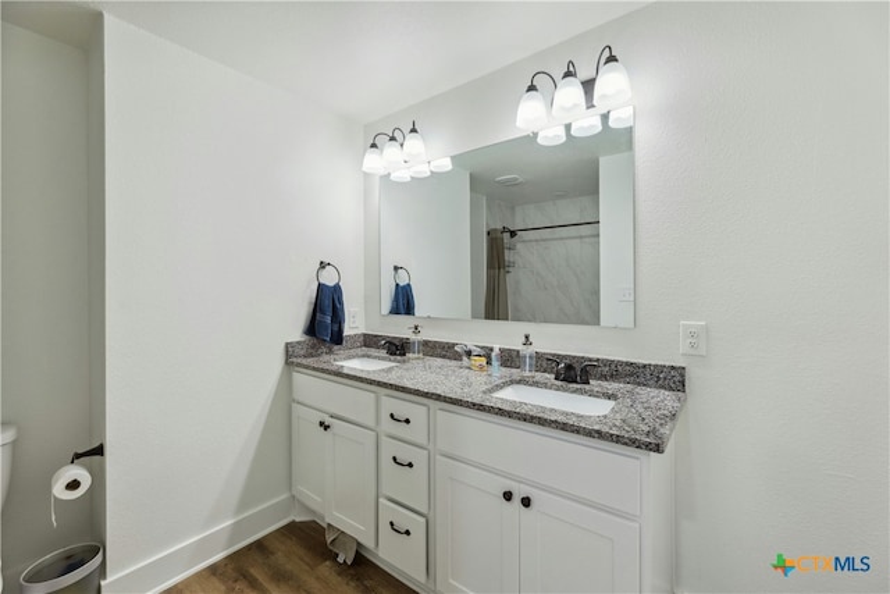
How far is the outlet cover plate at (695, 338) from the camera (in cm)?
134.6
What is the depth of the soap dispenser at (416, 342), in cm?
210.5
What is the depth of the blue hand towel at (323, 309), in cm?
212.5
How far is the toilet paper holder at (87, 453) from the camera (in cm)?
147.9
